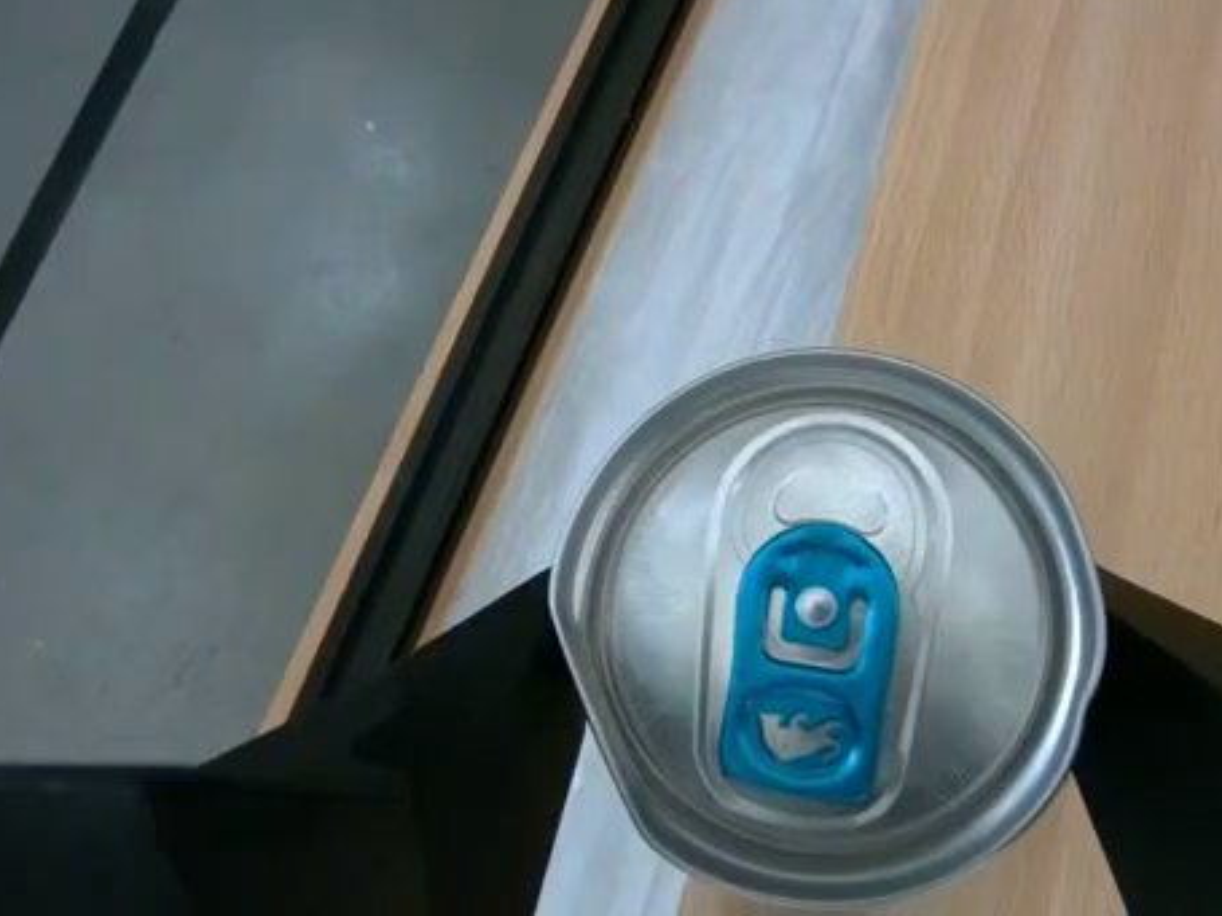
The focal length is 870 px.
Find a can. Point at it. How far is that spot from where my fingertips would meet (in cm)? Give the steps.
Where the fingertips would meet: at (802, 593), depth ≈ 11.0 cm
Can: at (825, 594), depth ≈ 7.8 cm
Ahead = object depth - fingertip depth = 7.8 - 11.0 = -3.2 cm
Right of the fingertips ≈ -0.1 cm
Down from the fingertips ≈ -0.5 cm
Straight-line distance = √(ahead² + right² + down²) = √((-3.2)² + (-0.1)² + (-0.5)²) = 3.2 cm
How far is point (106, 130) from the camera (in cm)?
131.9
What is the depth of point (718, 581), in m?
0.079
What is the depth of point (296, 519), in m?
1.151
